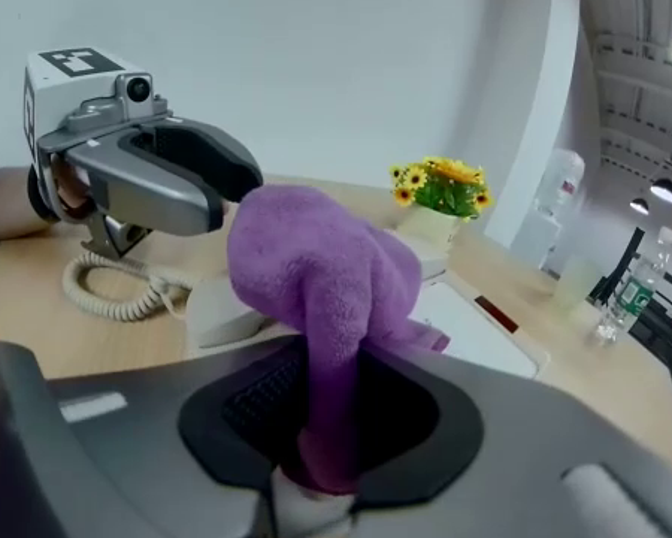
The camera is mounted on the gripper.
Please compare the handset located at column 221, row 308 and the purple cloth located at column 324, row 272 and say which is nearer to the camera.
purple cloth

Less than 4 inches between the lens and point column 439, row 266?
no

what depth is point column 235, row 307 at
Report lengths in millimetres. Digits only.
127

